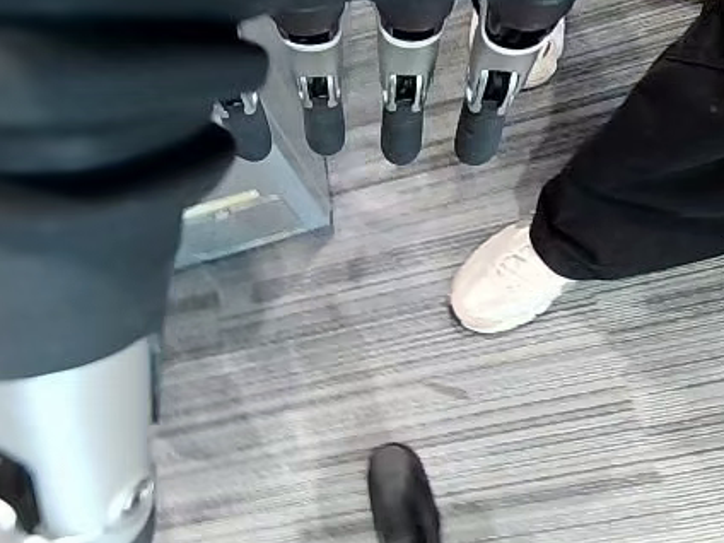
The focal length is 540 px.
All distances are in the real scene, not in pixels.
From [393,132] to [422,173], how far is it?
522mm

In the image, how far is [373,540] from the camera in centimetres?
57.8

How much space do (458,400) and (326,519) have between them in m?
0.193

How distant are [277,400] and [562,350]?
0.332m

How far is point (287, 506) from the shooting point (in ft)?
1.985

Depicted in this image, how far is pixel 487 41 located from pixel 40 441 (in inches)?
4.53

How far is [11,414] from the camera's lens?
0.062 meters

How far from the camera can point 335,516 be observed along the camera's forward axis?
23.32 inches

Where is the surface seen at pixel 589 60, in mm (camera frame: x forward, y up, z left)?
(682, 271, -292)

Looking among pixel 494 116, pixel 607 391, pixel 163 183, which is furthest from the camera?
pixel 607 391

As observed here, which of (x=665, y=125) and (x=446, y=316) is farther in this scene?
(x=446, y=316)

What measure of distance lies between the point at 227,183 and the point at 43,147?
496 mm

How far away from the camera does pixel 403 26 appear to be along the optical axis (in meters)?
0.127

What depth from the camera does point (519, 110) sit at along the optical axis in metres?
0.685

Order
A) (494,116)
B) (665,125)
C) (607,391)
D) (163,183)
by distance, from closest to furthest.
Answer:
(163,183) → (494,116) → (665,125) → (607,391)

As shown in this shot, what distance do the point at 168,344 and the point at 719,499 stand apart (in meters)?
0.635

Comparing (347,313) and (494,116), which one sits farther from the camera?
(347,313)

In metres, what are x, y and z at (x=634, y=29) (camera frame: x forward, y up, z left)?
(0.681, 0.310, -0.349)

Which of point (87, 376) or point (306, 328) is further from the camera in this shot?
point (306, 328)

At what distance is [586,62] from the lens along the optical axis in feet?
2.238

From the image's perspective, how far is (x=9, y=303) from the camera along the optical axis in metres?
0.056

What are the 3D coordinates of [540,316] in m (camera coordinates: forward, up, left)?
(0.610, -0.051, -0.203)

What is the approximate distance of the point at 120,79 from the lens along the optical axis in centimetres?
5.2
